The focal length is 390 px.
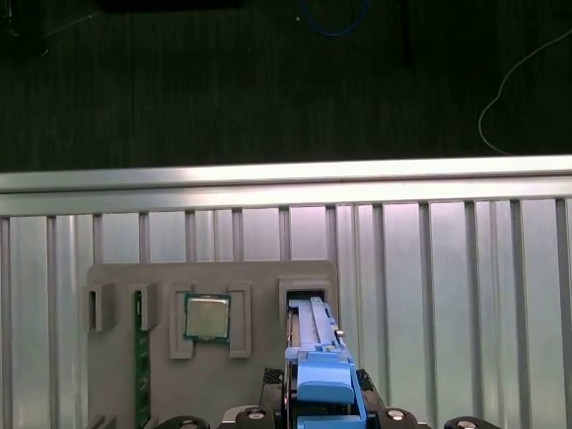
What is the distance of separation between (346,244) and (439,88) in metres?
0.98

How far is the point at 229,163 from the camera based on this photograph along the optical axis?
3.661 feet

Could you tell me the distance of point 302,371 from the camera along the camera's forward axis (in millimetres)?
130

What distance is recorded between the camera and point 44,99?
1129 mm

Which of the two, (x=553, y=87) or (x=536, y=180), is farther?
(x=553, y=87)

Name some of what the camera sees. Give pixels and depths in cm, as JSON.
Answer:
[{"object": "processor chip", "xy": [206, 318], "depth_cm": 30.8}]

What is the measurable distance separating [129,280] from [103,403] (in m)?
0.10

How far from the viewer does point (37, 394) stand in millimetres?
325

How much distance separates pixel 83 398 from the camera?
0.33m

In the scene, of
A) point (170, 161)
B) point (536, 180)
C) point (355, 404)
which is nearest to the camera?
point (355, 404)

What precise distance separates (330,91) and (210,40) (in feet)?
1.24

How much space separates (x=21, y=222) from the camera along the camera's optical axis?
33.1 centimetres

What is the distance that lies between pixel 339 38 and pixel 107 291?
1052 mm

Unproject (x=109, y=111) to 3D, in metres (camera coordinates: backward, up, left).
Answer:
(-1.122, 0.293, 0.503)

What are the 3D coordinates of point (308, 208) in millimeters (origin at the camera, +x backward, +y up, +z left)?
(-331, 5, -19)

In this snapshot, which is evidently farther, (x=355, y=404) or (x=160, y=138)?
(x=160, y=138)

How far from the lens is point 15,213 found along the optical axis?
331mm

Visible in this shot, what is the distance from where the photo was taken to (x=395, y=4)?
3.760 ft
